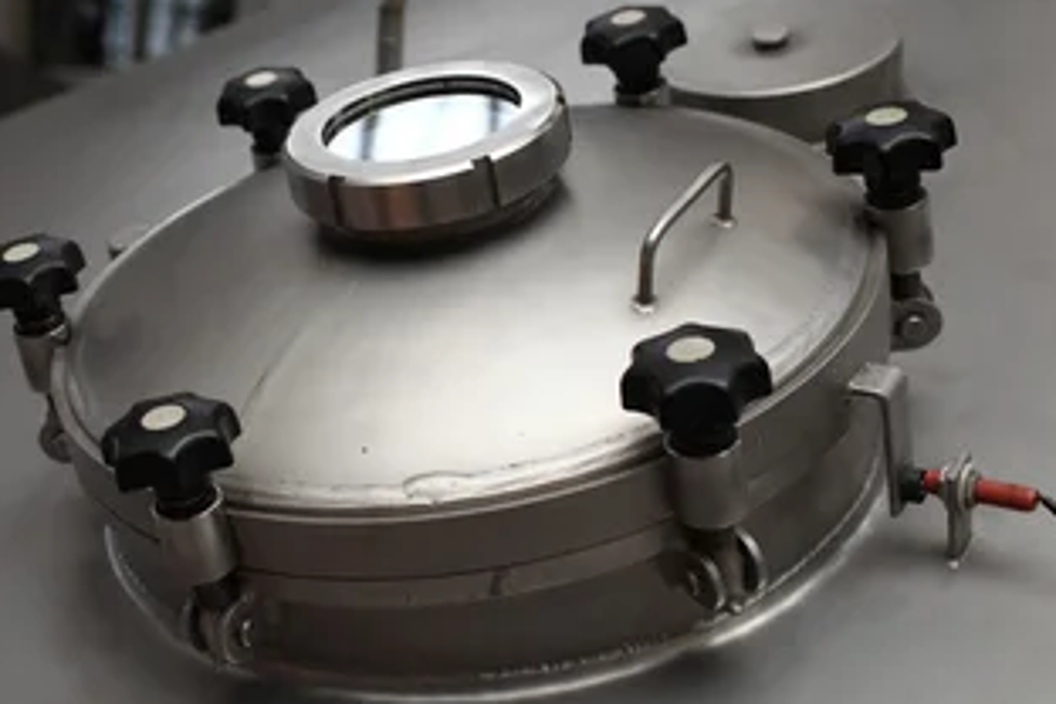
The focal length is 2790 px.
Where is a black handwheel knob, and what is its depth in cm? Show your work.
Location: (695, 384)
Opposite edges: (624, 397), (770, 374)
Size in pixels = sqrt((770 - 624)^2 + (397 - 374)^2) = 148 px
Actual size: about 7.5 cm
Distance = focal length * actual size / size in pixels = 2790 * 7.5 / 148 = 141.4 cm
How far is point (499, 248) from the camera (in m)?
1.562
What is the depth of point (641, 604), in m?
1.486
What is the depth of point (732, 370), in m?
1.418
